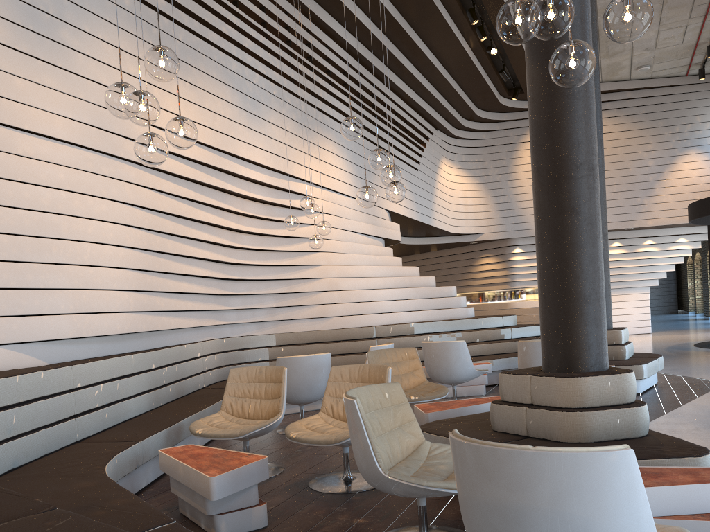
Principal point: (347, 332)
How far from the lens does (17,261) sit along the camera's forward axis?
412 cm

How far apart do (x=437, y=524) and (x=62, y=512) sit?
6.28 feet

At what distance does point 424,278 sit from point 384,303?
1120mm

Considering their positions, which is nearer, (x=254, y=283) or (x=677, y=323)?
(x=254, y=283)

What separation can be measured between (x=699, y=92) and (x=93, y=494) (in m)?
16.2

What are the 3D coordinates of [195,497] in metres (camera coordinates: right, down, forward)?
(-0.83, 0.90, 3.34)

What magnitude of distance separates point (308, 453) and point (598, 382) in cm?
252

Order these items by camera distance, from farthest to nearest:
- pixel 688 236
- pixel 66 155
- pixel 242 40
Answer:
pixel 688 236 > pixel 242 40 > pixel 66 155

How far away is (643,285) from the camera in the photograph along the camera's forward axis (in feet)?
53.5

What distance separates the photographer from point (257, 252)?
7658mm

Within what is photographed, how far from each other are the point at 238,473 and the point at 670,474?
2.04 m

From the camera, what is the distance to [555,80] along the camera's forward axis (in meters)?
2.33

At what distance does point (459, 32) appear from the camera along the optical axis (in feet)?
35.3

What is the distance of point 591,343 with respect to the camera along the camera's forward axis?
3499 mm

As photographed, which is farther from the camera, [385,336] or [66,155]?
[385,336]

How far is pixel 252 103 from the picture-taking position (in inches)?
269

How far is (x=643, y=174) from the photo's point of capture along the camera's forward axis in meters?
14.7

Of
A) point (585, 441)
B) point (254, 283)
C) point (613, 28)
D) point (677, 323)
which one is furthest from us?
point (677, 323)

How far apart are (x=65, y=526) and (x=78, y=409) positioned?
8.33 feet

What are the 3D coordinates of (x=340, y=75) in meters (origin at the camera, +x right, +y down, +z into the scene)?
(-0.11, -3.90, 9.29)

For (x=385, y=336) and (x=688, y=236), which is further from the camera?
(x=688, y=236)

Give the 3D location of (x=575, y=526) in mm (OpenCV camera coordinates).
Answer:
(594, 508, 1599)

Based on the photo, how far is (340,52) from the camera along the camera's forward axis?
932cm
